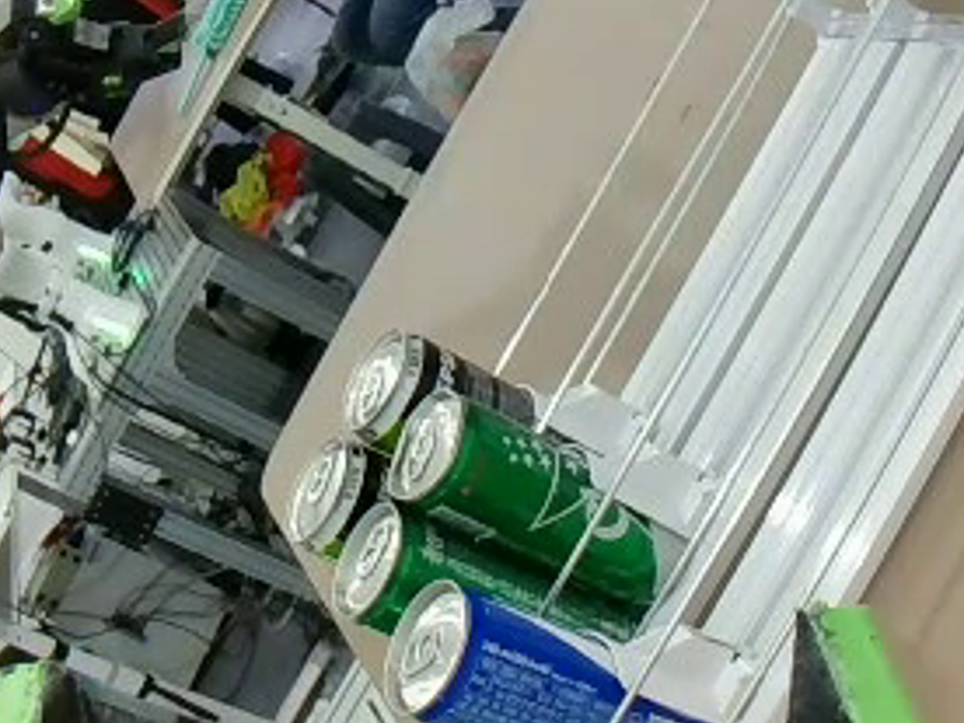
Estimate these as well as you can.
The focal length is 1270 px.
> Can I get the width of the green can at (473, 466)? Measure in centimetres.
About 4.7 centimetres
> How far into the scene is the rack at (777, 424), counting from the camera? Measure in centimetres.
About 55.7 centimetres
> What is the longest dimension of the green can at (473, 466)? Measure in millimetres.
About 126 millimetres
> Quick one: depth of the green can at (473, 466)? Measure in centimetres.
About 50.1 centimetres
